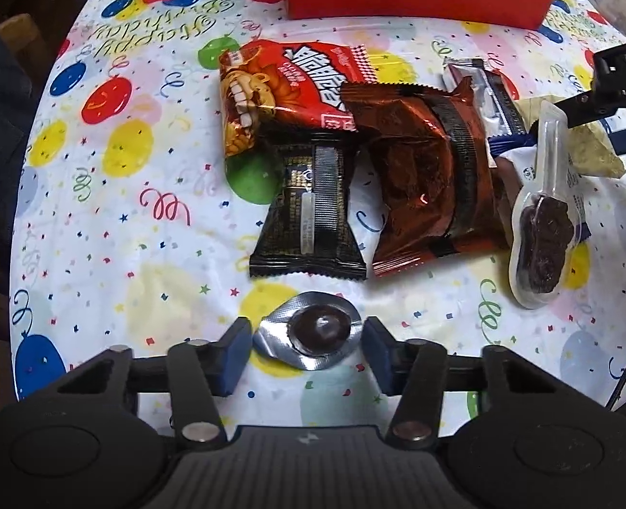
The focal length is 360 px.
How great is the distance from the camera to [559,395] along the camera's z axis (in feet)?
0.21

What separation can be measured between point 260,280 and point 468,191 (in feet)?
0.36

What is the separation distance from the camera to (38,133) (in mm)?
219

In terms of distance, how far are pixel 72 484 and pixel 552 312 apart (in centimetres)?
22.3

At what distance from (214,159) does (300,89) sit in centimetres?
6.6

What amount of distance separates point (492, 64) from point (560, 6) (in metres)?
0.28

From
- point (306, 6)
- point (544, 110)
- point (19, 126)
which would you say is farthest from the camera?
point (19, 126)

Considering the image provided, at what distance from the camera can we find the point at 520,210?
0.554ft

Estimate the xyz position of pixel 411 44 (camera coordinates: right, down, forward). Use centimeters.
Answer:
(8.3, -17.4, 25.6)

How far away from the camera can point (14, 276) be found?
6.89 inches

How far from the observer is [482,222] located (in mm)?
167

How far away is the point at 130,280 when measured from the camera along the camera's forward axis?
0.582 ft

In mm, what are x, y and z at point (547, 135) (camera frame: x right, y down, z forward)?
(135, -67, 167)

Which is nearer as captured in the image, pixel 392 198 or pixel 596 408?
pixel 596 408

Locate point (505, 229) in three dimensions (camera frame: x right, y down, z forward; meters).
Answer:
(0.105, -0.013, 0.177)

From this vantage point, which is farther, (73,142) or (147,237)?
(73,142)

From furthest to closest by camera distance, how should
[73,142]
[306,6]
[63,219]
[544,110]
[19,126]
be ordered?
1. [19,126]
2. [306,6]
3. [73,142]
4. [63,219]
5. [544,110]

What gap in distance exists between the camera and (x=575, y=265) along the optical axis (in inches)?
7.29

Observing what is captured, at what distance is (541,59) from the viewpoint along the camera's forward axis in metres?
0.26

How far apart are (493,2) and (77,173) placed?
39.1 cm

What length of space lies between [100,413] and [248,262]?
127 millimetres

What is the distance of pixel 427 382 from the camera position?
0.264 feet

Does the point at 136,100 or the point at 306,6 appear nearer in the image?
the point at 136,100
